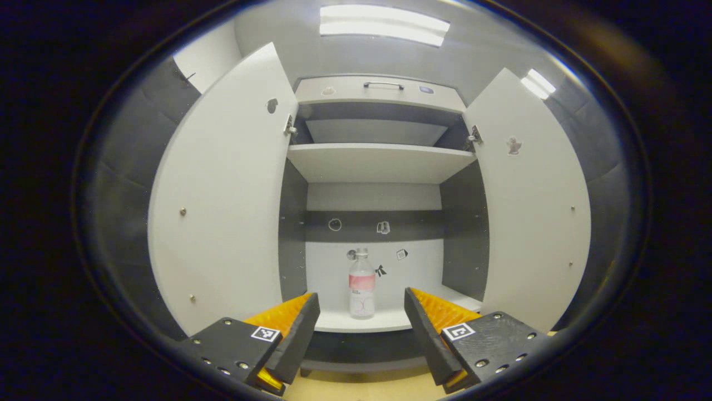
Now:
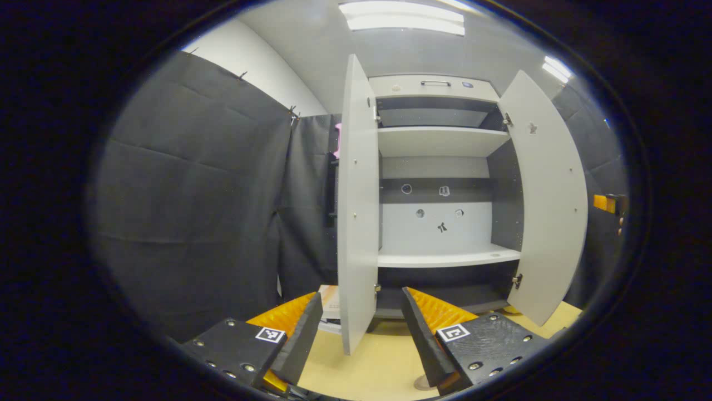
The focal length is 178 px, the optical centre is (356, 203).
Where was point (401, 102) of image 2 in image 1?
[335, 110]
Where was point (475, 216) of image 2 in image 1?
[422, 258]
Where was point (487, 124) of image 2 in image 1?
[446, 142]
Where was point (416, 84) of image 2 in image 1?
[357, 86]
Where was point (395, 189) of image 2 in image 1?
[320, 224]
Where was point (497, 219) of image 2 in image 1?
[449, 259]
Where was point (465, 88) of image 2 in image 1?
[422, 94]
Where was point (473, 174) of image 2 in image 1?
[422, 206]
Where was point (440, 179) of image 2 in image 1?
[379, 212]
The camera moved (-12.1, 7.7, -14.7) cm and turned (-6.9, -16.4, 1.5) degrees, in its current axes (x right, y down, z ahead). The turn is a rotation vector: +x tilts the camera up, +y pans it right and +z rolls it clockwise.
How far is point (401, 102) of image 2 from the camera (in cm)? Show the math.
Match in image 1: (335, 110)
Lens distortion: too large to triangulate
Depth ≈ 57.3 cm
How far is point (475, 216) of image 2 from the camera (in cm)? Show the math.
Match in image 1: (422, 258)
Lens distortion: too large to triangulate
Depth ≈ 65.6 cm
